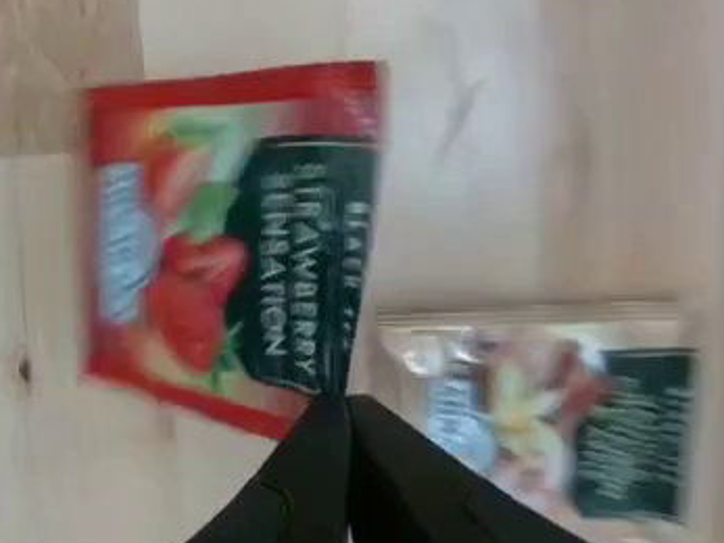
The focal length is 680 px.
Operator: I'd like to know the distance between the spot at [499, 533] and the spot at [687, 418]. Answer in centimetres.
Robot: 12.6cm
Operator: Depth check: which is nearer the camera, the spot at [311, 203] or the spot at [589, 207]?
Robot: the spot at [311, 203]
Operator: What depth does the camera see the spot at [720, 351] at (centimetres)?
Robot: 17.3cm
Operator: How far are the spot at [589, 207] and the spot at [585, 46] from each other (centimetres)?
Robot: 3.5cm
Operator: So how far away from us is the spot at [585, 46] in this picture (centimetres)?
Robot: 15.7cm
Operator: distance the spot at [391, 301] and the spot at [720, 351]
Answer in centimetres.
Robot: 8.1cm
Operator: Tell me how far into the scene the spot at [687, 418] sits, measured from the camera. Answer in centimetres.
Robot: 17.1cm
